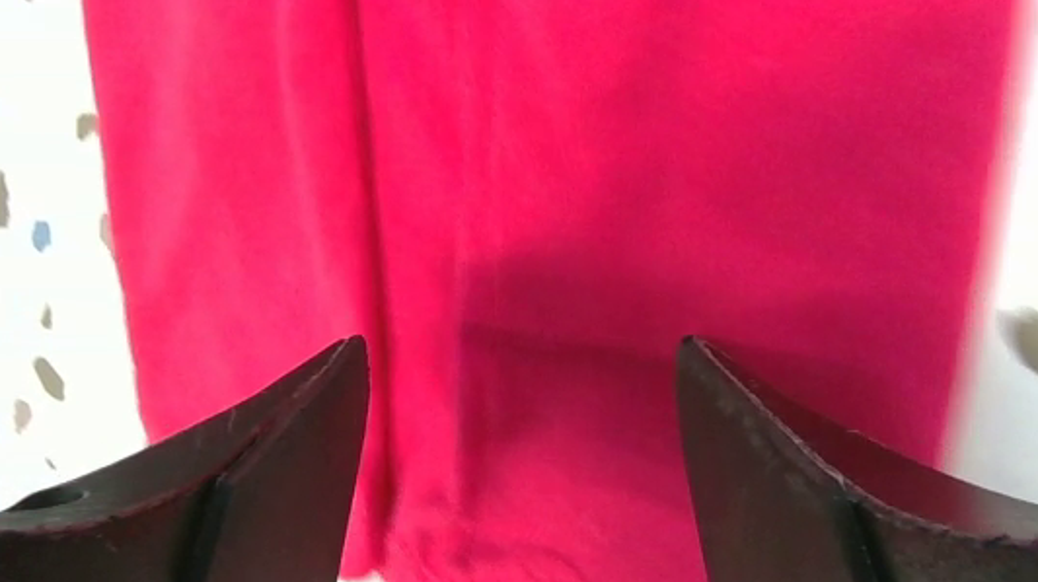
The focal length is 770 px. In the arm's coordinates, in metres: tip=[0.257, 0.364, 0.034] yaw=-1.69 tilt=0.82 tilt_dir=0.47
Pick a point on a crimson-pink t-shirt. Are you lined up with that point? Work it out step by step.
Crimson-pink t-shirt: at (519, 86)
Spot straight below the gripper: (553, 343)
Error right in the image ≈ -0.007 m
Error up in the image ≈ 0.053 m
Image right, in the arm's axes = (cos(yaw), sin(yaw)) = (cos(-1.69), sin(-1.69)) = (-0.119, -0.993)
Image up, in the arm's axes = (-sin(yaw), cos(yaw)) = (0.993, -0.119)
Move = error right * image right + error up * image up = -0.007 * (-0.119, -0.993) + 0.053 * (0.993, -0.119) = (0.053, 0.001) m
New position = tip + move = (0.257, 0.364) + (0.053, 0.001) = (0.310, 0.365) m
Length of the move = sqrt(0.053^2 + 0.001^2) = 0.053 m
Lined up (within 0.02 m)? 0.053 >= 0.02, so no
